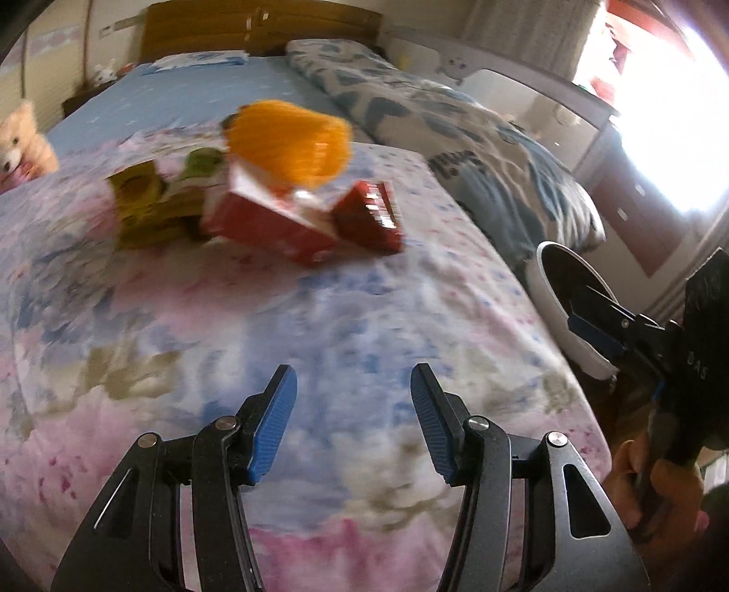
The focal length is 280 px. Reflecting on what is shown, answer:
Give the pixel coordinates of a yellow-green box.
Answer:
(146, 205)

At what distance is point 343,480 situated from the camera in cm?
11.8

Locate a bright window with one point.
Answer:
(661, 105)

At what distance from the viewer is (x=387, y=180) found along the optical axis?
0.307 meters

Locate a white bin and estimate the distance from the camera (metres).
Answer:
(546, 282), 0.248 metres

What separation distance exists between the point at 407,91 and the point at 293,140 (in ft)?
3.214

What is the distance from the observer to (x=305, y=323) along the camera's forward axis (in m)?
0.169

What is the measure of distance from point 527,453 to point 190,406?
148 millimetres

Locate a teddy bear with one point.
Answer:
[19, 141]

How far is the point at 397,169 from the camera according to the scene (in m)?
0.338

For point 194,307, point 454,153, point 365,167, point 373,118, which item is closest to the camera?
point 194,307

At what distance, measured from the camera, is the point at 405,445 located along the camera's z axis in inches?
5.35

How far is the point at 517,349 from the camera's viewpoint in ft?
0.641

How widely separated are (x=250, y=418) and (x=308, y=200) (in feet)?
0.511

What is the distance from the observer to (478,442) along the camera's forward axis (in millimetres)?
66

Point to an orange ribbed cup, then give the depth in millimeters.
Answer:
(290,141), 145 millimeters

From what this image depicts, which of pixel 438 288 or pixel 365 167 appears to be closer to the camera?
pixel 438 288

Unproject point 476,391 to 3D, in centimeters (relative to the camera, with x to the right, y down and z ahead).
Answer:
(8.3, 6.1, 16.6)

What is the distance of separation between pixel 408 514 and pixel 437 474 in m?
0.028

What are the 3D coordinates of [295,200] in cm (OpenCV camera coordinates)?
(-3.7, -6.6, 17.6)

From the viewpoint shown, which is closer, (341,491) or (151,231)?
(341,491)

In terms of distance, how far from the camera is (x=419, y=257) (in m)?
0.231

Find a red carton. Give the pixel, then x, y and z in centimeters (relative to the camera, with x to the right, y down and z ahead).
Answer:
[268, 218], at (-4.6, -4.5, 14.9)
